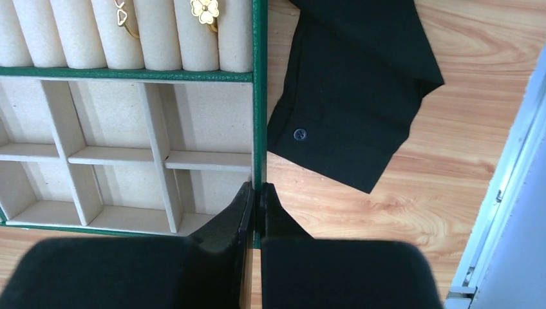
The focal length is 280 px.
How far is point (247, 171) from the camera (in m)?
0.147
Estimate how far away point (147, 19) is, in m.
0.105
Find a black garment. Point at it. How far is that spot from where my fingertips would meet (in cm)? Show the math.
Where the fingertips would meet: pixel (259, 189), depth ≈ 14.9 cm
Black garment: pixel (362, 72), depth ≈ 24.4 cm
Ahead = object depth - fingertip depth = 24.4 - 14.9 = 9.5 cm
Right of the fingertips ≈ 8.8 cm
Down from the fingertips ≈ -9.1 cm
Total distance = √(ahead² + right² + down²) = √(9.5² + 8.8² + (-9.1)²) = 15.8 cm
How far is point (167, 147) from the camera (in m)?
0.150
